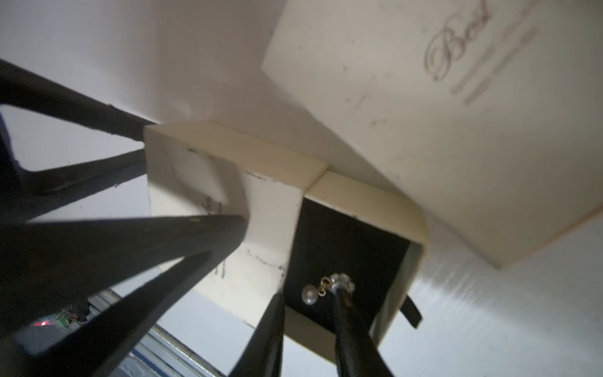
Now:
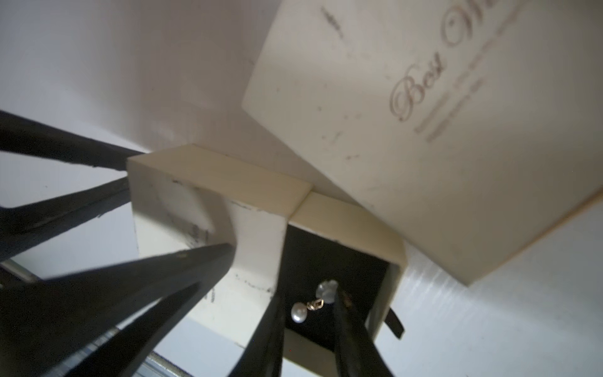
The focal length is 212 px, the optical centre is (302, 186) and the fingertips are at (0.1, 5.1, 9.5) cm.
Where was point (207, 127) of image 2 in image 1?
[223, 103]
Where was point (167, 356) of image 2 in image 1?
[176, 334]
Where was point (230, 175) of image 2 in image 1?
[245, 149]
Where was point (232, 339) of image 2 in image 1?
[241, 318]
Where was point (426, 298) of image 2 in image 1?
[444, 290]
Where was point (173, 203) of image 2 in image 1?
[187, 173]
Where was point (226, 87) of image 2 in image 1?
[245, 60]
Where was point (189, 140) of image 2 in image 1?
[205, 116]
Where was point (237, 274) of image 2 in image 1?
[249, 250]
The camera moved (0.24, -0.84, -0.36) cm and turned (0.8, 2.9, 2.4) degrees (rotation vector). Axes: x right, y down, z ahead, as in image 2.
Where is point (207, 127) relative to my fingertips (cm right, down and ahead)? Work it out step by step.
In image 1: (223, 103)
Lens distortion: small
Without the rotation = (223, 103) rotated by (-0.8, -2.9, -2.4) degrees = (208, 108)
Parallax in y = 108 - 127 = -19 px
Pixels from centre = 108 - 186 = -78 px
Depth = (focal length * move down - pixels from centre * move ahead) / parallax = (212 * (-0.84) - (-78) * (-0.36)) / (-19) = (-178.08 - 28.08) / (-19) = -206.16 / (-19) = 10.9 cm
Right of the camera ~ -4.9 cm
Down from the camera ~ -2.8 cm
Offset = (right, down, depth) - fingertips = (-4.9, -2.8, 10.9) - (0.1, 5.1, 9.5) = (-5.0, -7.9, 1.4) cm
Between the fingers? no
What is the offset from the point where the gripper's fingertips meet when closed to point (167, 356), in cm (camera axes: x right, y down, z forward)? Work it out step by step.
In image 1: (176, 334)
Lens distortion: small
Without the rotation = (176, 334) rotated by (-0.8, -2.9, -2.4) degrees = (166, 349)
Parallax in y = 349 - 356 = -7 px, too small to triangulate
Depth by eye ~ 19.4 cm
Right of the camera ~ -12.5 cm
Down from the camera ~ 14.6 cm
Offset = (right, down, depth) - fingertips = (-12.5, 14.6, 19.4) - (0.1, 5.1, 9.5) = (-12.6, 9.5, 9.9) cm
Between the fingers? no
